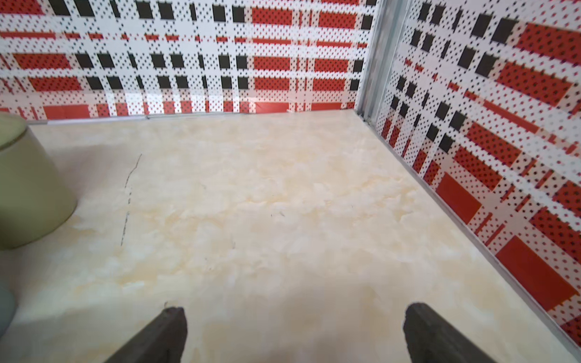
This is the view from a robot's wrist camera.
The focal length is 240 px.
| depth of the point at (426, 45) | 38 cm |
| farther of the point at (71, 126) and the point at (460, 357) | the point at (71, 126) |
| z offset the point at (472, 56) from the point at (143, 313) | 13 cm |
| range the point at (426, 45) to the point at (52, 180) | 50 cm |
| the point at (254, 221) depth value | 26 cm |
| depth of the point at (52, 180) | 22 cm |
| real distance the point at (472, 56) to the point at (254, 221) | 34 cm |
